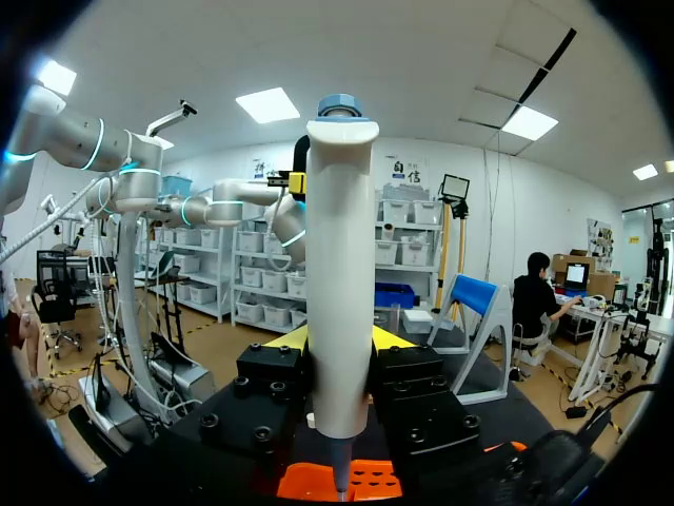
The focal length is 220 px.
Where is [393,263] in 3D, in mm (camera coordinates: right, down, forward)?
(501, 158, 2108)

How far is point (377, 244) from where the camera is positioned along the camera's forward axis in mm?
2097

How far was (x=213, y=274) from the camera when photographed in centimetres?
296.8

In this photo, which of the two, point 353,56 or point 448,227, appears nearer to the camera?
point 353,56

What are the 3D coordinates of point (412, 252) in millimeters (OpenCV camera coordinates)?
(695, 57, 2109)

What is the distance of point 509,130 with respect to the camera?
6.020 feet

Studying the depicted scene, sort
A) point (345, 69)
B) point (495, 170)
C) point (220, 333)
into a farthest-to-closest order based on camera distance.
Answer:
point (495, 170)
point (220, 333)
point (345, 69)

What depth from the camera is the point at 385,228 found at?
2.050 meters

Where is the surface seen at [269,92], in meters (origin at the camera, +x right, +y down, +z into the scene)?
(-0.746, -1.589, 1.799)

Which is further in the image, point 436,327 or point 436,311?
point 436,311

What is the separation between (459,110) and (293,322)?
2.986 m

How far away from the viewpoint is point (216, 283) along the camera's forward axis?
101.00 inches

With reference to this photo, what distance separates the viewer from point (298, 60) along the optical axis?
1373mm

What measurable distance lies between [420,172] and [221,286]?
306.0 cm

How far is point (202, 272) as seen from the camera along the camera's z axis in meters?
3.023

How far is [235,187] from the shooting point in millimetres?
744

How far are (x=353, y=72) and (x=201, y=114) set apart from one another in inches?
77.53

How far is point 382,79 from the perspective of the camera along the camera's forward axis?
62.55 inches

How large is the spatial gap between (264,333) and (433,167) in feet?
9.764

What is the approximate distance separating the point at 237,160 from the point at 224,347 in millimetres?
2761

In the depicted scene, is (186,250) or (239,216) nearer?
(239,216)

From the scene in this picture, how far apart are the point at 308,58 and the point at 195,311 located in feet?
11.214

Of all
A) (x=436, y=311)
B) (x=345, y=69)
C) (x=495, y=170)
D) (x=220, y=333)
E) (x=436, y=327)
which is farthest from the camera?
(x=495, y=170)
